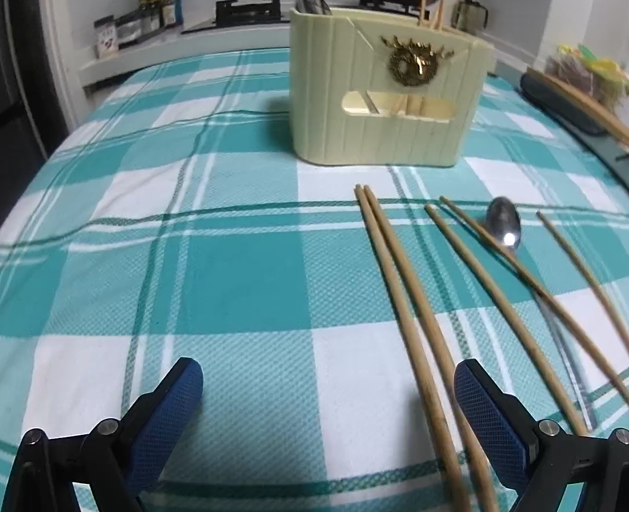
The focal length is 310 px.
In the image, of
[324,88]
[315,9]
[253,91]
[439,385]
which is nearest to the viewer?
[439,385]

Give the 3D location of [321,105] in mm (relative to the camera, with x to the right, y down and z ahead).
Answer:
(5, -111, 210)

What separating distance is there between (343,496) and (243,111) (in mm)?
360

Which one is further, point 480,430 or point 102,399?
point 102,399

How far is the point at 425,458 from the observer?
0.109 metres

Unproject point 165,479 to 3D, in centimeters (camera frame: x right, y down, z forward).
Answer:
(-6.8, 9.6, 9.8)

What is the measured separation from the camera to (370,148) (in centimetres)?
24.1

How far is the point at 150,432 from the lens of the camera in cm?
6.9

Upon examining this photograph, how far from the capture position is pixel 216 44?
52.3 centimetres

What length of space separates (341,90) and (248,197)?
104 millimetres

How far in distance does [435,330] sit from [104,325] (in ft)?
0.608

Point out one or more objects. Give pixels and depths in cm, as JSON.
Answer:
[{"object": "steel spoon", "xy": [504, 228], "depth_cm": 18.9}, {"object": "cream utensil holder", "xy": [379, 103], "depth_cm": 21.3}]

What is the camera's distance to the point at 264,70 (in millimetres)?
447

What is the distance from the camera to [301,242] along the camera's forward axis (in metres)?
0.192

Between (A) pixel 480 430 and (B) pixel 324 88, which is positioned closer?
(A) pixel 480 430

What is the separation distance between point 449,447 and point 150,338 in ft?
0.519

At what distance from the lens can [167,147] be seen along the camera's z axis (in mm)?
272

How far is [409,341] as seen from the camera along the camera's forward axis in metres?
0.147
